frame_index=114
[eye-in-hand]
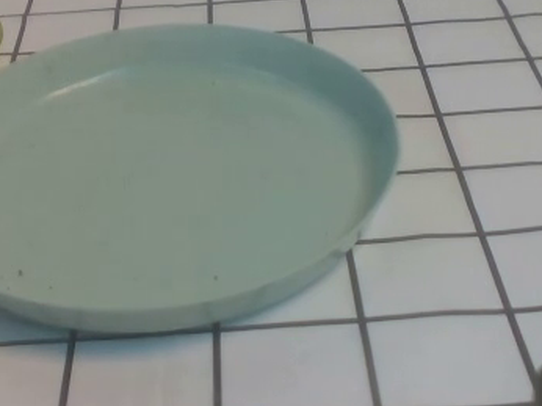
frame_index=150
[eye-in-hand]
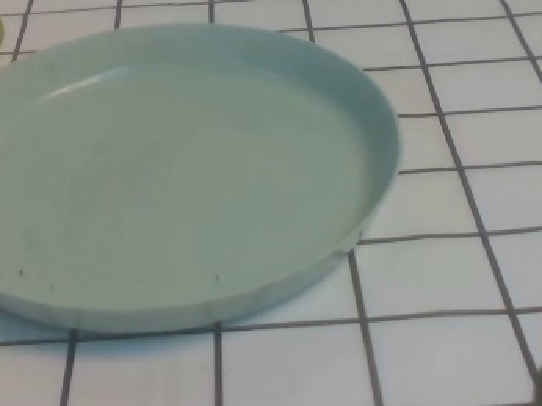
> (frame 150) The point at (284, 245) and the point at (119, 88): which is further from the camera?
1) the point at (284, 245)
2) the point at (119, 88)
2
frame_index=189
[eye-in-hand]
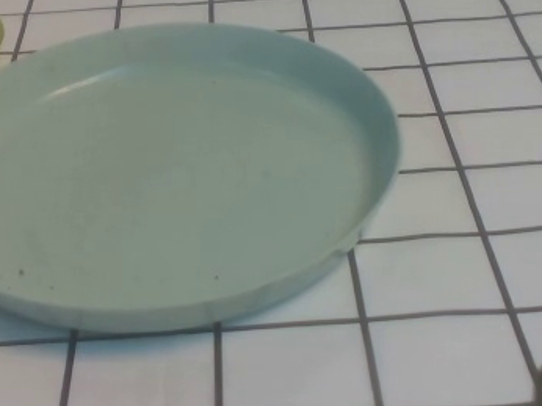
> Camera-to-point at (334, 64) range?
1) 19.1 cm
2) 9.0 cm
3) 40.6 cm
3
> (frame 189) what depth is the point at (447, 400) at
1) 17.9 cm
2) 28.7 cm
2
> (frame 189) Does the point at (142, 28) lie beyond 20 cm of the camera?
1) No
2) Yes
2
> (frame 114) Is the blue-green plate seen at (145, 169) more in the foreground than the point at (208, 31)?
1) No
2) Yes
2
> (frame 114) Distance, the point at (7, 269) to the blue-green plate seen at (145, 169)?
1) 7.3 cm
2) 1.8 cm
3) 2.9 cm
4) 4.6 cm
1
